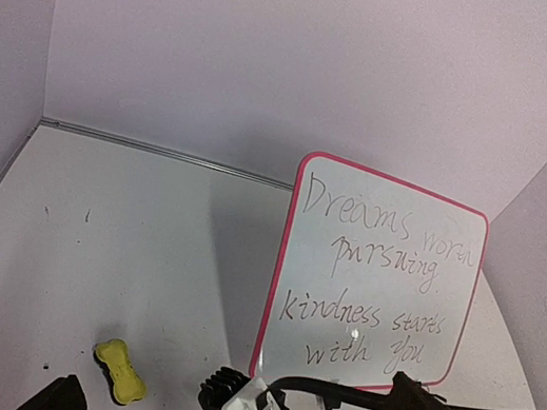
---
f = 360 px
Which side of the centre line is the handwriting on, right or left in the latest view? right
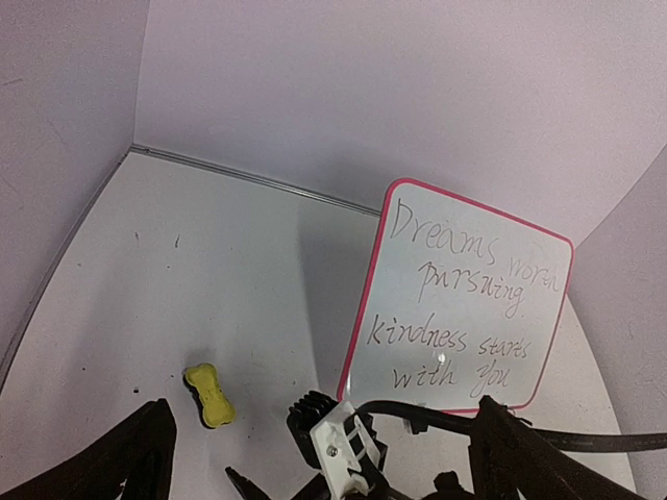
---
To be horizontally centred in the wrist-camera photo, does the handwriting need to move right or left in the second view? left
